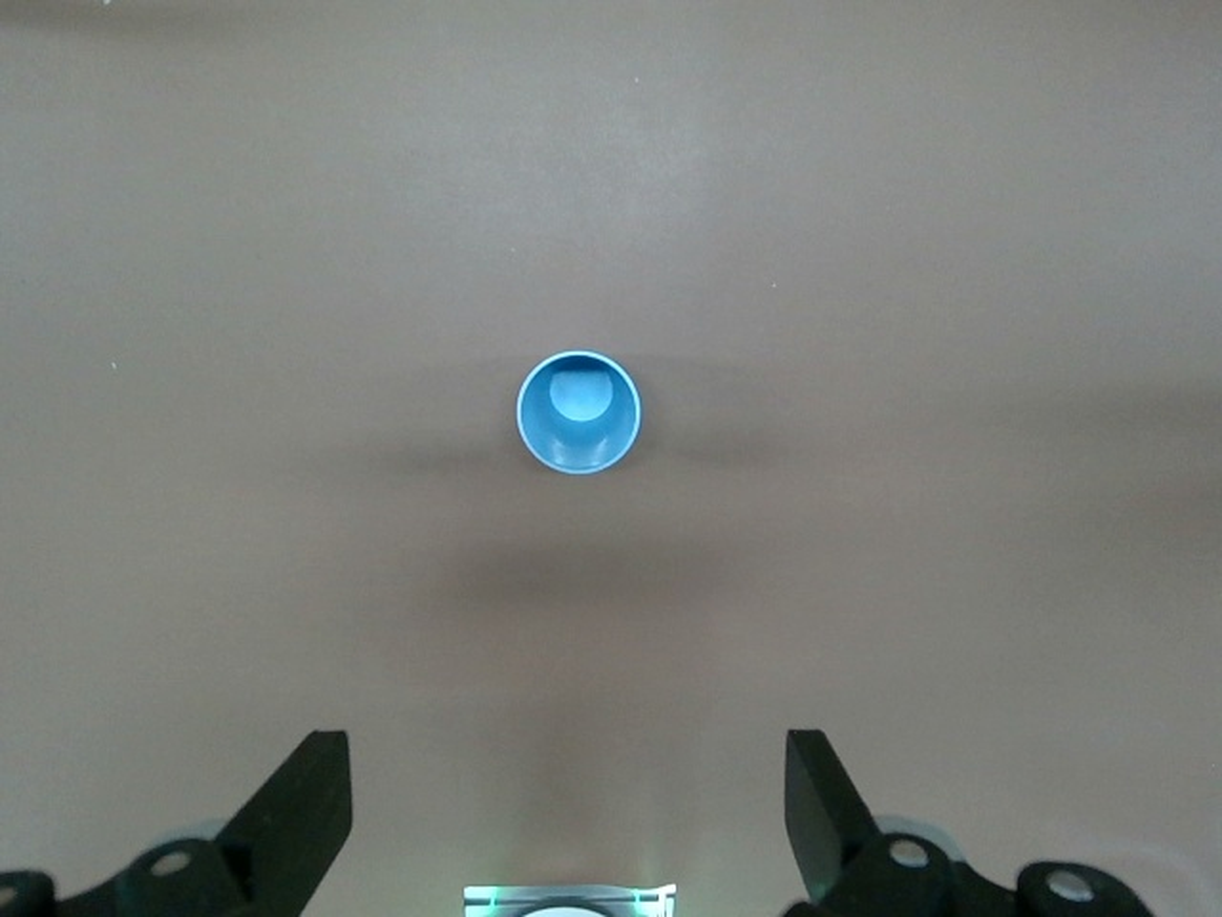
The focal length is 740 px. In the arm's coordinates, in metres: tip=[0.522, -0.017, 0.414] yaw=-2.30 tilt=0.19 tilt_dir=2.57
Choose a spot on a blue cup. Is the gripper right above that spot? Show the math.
Blue cup: at (579, 402)
Going straight down, the gripper lands at: (586, 402)
Offset right in the picture ≈ -0.006 m
Offset up in the picture ≈ 0.000 m
Picture right, in the arm's axes = (cos(yaw), sin(yaw)) = (cos(-2.30), sin(-2.30)) = (-0.666, -0.746)
Picture up, in the arm's axes = (-sin(yaw), cos(yaw)) = (0.746, -0.666)
Move = offset right × picture right + offset up × picture up = -0.006 × (-0.666, -0.746) + 0.000 × (0.746, -0.666) = (0.004, 0.004) m
Target = tip + move = (0.522, -0.017) + (0.004, 0.004) = (0.526, -0.013) m
Length of the move = √(0.004² + 0.004²) = 0.006 m
Lined up (within 0.02 m)? 0.006 < 0.02, so yes
